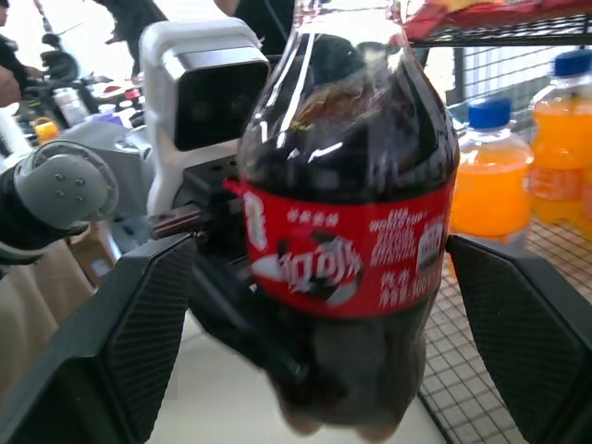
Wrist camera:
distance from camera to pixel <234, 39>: 14 cm
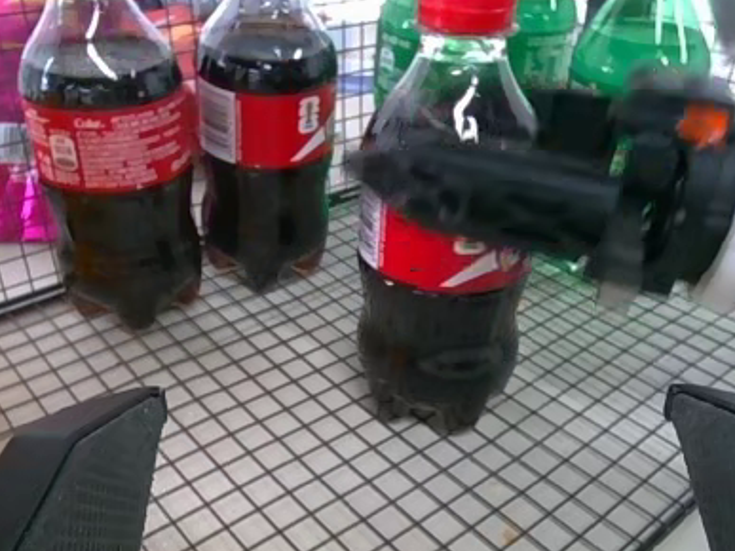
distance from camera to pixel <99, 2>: 27 cm
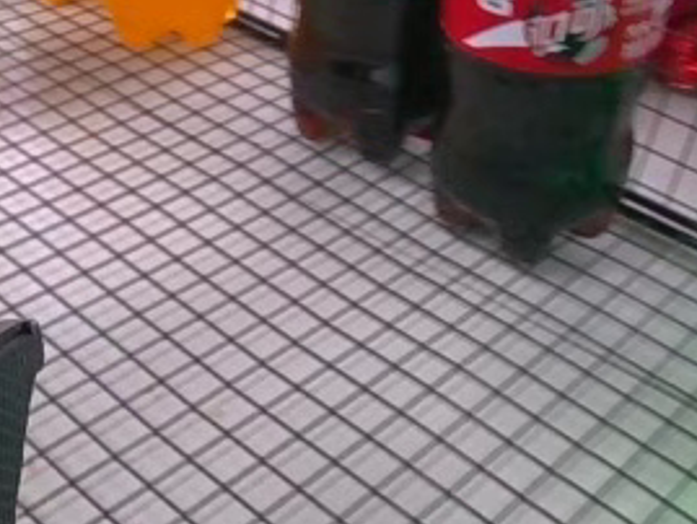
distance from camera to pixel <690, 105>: 42 cm
